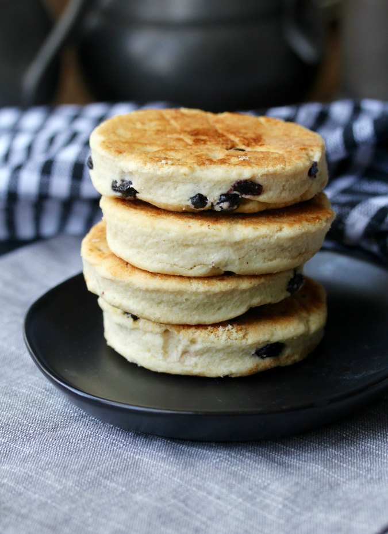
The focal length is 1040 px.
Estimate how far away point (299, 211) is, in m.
0.323
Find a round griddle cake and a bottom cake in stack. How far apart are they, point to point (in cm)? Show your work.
Round griddle cake: pixel (207, 160), depth ≈ 30.8 cm
Bottom cake in stack: pixel (209, 310), depth ≈ 31.5 cm
Difference across the image ≈ 4.5 cm
Depth difference = 31.5 - 30.8 = 0.7 cm
Straight-line distance = sqrt(difference across the image^2 + depth difference^2) = sqrt(4.5^2 + 0.7^2) = 4.6 cm
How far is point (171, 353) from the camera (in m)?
0.321
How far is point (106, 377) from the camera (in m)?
0.319
